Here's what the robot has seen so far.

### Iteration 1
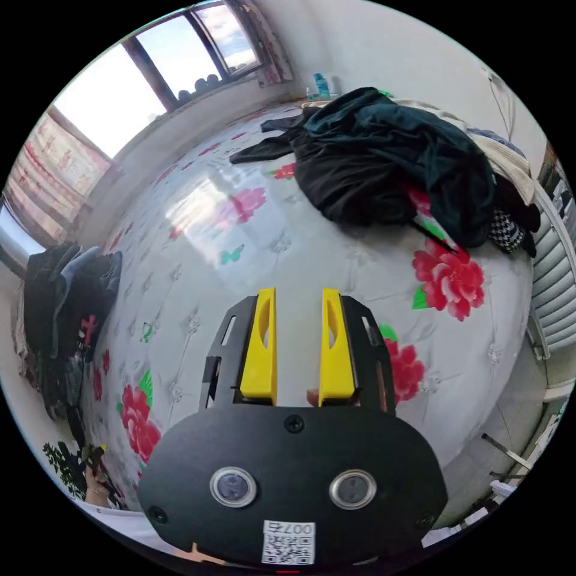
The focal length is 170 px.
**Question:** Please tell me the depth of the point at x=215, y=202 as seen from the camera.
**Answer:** ~41 cm.

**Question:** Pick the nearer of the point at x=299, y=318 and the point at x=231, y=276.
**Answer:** The point at x=299, y=318.

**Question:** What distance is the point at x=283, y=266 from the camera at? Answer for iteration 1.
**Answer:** ~27 cm.

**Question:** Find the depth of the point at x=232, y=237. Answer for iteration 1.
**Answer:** ~33 cm.


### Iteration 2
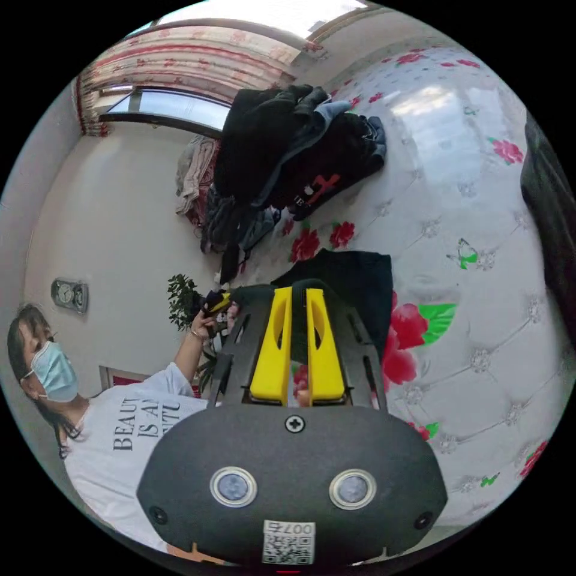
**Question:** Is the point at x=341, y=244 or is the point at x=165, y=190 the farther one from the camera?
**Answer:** The point at x=165, y=190.

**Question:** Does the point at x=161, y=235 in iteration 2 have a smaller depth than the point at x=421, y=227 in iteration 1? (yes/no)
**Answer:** No.

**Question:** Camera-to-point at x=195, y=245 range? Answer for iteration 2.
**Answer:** ~161 cm.

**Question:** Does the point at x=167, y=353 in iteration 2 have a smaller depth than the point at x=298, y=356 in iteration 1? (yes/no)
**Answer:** No.

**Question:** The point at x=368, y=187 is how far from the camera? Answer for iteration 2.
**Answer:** ~41 cm.

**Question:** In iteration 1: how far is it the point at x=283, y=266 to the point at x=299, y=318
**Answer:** ~9 cm.

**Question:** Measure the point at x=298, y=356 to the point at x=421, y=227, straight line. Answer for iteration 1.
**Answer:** ~29 cm.

